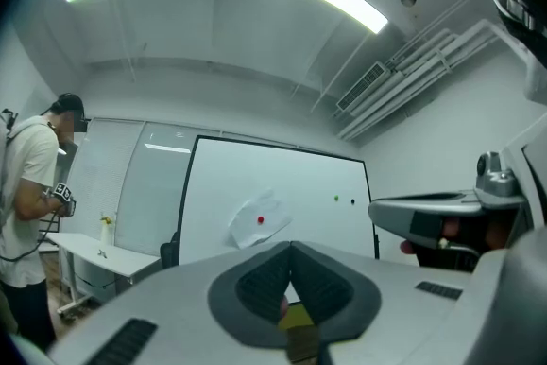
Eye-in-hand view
Prompt: Please, the length of the paper? Answer in a sentence.
Response: I'd guess 29.6 centimeters.

Prompt: From the camera, how far is the whiteboard at 229,173? Tell me briefly.
Response: Somewhere near 69.7 centimeters.

